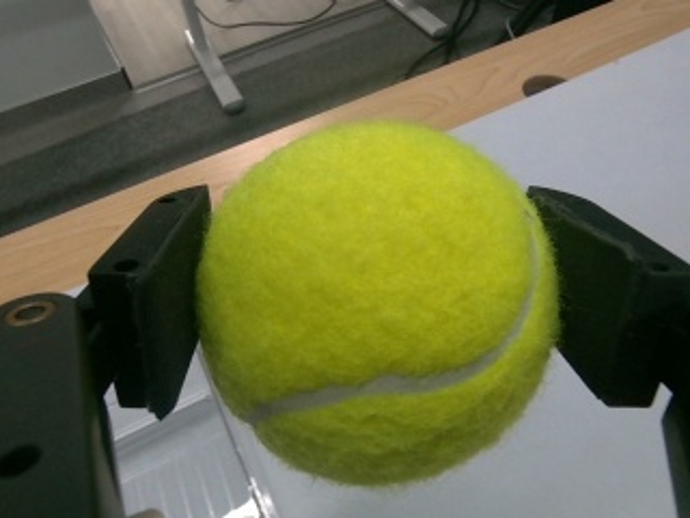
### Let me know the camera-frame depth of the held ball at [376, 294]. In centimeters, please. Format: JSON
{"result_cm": 7.3}

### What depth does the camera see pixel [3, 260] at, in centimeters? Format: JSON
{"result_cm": 36.1}

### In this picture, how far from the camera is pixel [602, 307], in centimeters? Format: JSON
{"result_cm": 8.6}

